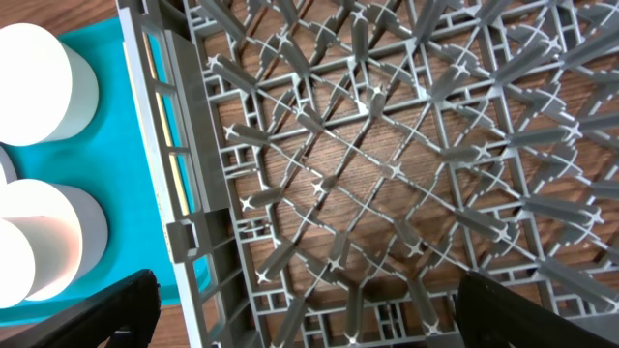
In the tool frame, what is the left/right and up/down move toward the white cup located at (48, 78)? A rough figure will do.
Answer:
25 cm left, 3 cm up.
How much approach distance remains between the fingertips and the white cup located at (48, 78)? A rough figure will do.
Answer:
Approximately 24 cm.
